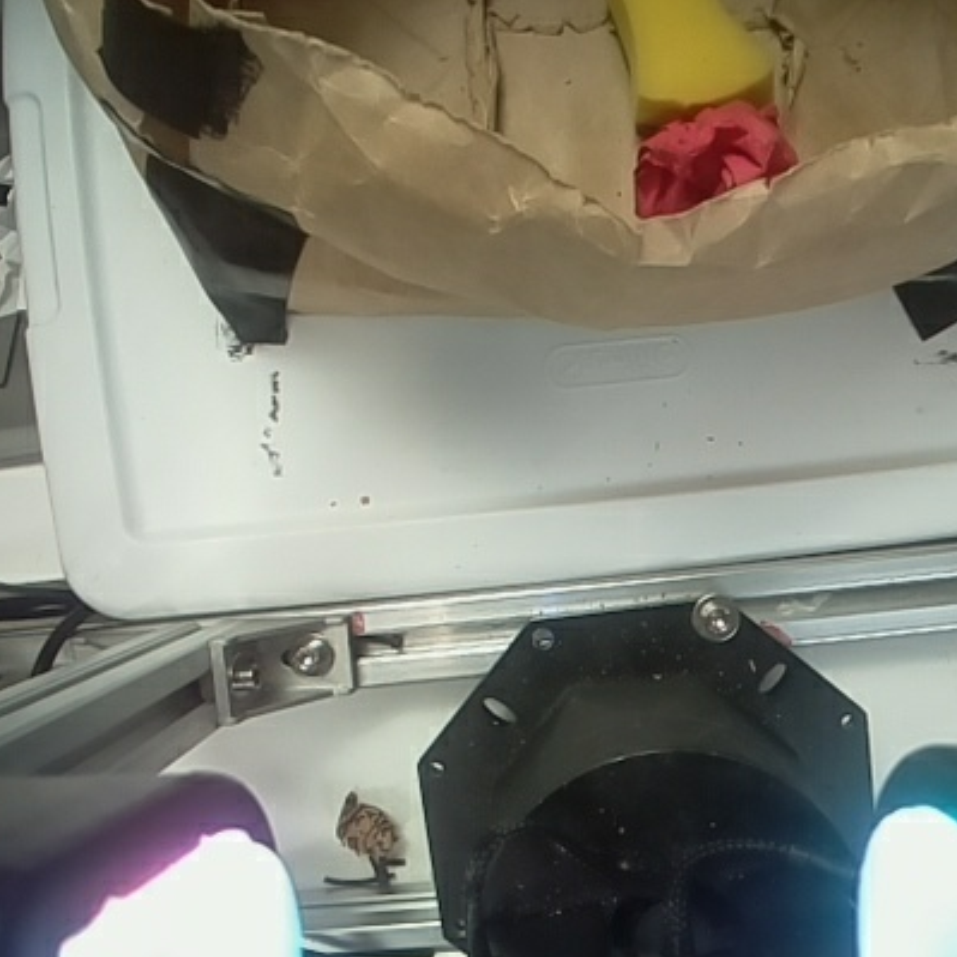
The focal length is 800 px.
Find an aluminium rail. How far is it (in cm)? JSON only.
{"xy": [823, 596], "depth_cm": 28.5}
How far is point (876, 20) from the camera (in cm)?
25.4
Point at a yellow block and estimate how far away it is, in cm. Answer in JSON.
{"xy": [684, 34], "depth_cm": 23.7}
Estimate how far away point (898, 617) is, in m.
0.286
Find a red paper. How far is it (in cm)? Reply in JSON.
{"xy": [708, 154], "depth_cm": 22.5}
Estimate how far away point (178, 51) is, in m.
0.148
